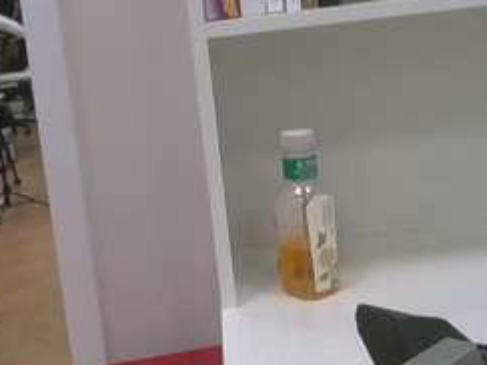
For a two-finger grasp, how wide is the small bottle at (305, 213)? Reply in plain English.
The width across the small bottle at (305, 213) works out to 6.6 cm.
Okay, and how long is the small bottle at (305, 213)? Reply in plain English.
The estimated length of the small bottle at (305, 213) is 20.3 cm.
